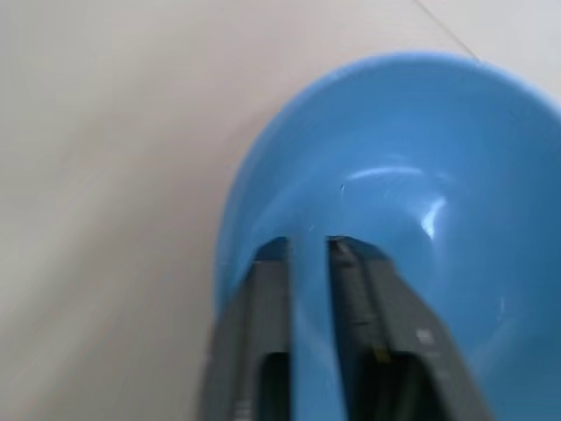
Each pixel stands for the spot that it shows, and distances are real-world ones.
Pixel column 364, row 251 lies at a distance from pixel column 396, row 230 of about 58 millimeters.
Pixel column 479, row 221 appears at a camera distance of 133 millimeters.
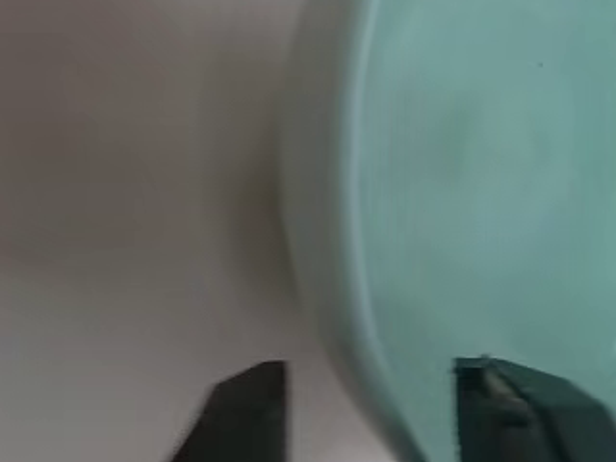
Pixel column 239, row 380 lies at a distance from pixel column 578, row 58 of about 96 millimeters.
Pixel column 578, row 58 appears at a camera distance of 145 millimeters.
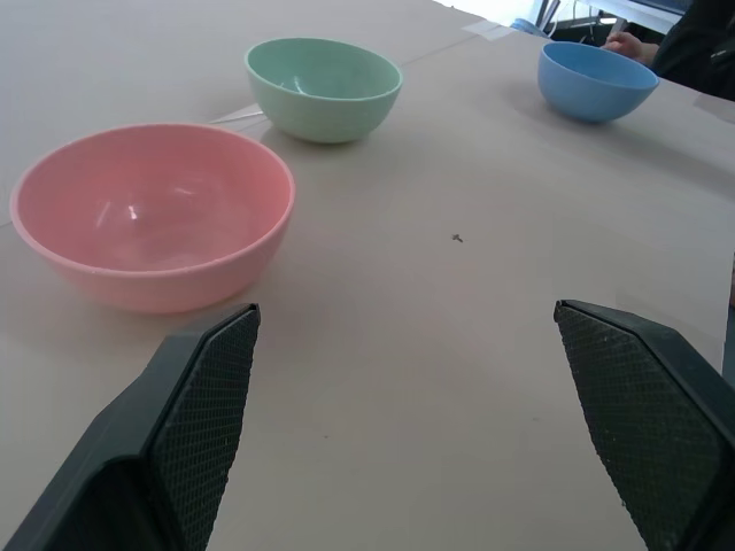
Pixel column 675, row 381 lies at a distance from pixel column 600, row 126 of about 544 millimeters.
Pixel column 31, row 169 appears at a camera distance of 219 millimeters.
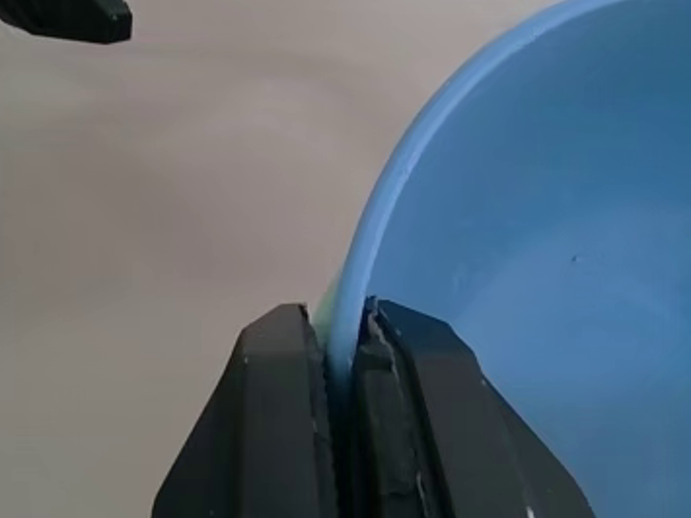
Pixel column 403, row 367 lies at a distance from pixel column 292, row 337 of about 11 millimeters.
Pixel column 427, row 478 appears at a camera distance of 66 millimeters.
